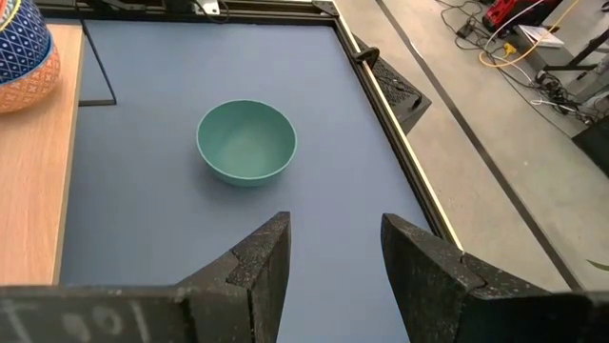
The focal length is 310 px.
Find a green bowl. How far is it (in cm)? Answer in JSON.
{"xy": [245, 133], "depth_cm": 52.6}
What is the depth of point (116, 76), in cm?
55.3
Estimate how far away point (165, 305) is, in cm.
3.4
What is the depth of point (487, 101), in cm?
211.8
